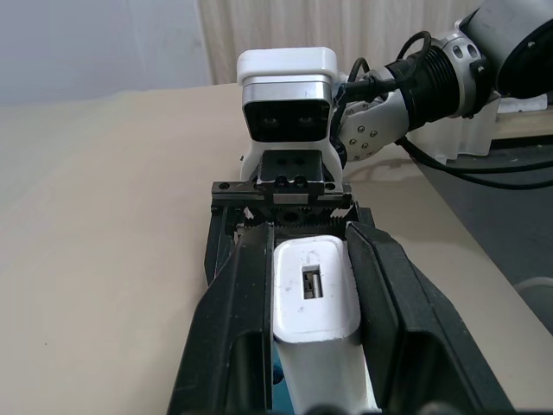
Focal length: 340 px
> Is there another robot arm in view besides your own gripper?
Yes, another robot arm is in view beyond your gripper's fingers.
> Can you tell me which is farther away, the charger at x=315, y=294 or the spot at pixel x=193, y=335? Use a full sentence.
Depth comparison of the charger at x=315, y=294 and the spot at pixel x=193, y=335: the farther is the charger at x=315, y=294.
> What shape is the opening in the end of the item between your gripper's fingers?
The opening is rectangular.
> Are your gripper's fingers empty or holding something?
They are holding a white item.
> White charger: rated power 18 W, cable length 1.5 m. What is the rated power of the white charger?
The white charger is rated at 18 W.
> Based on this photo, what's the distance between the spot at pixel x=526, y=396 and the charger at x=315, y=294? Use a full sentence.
Between the spot at pixel x=526, y=396 and the charger at x=315, y=294, the distance is 13.3 cm.
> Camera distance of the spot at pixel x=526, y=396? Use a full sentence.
The camera is separated from the spot at pixel x=526, y=396 by 14.7 cm.
